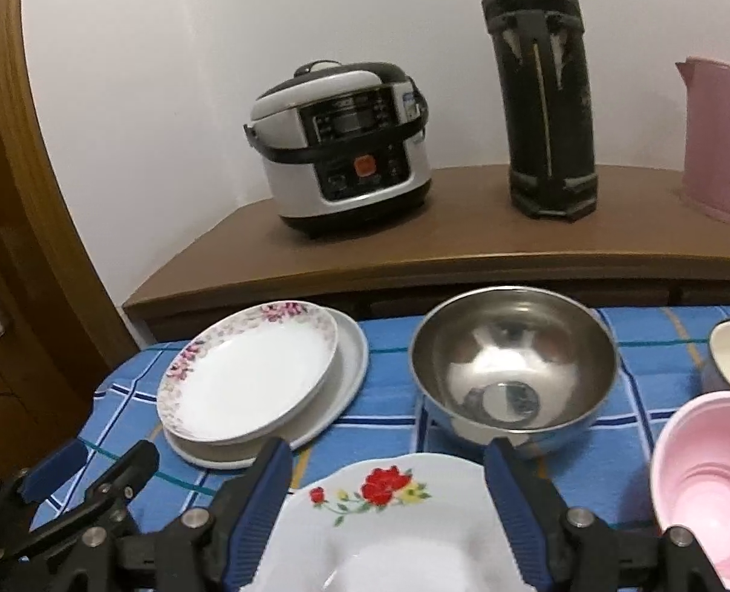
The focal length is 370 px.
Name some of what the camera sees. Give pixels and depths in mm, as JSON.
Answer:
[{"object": "red-flowered plate", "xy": [391, 590], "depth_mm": 143}]

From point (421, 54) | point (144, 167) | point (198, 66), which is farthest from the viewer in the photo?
point (198, 66)

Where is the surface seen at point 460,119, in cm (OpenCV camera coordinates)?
(16.9, -33.4, 61.7)

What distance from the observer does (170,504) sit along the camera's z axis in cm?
21.6

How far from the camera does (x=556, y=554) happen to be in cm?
5.6

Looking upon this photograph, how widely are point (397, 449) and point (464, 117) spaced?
0.603 m

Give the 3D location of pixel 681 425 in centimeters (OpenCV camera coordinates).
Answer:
(16.8, 6.1, 13.4)

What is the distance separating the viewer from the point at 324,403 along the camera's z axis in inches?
10.61

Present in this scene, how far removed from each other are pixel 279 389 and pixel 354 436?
87 millimetres

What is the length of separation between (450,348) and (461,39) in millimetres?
592

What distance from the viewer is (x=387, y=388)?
27.5cm

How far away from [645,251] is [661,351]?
0.109 m

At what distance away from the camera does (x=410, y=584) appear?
0.144 meters

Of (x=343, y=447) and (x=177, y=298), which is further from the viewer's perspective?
(x=177, y=298)

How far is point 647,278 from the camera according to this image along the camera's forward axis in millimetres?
297

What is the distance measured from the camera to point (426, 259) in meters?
0.347

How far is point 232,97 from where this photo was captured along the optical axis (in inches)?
26.33

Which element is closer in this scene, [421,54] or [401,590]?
[401,590]
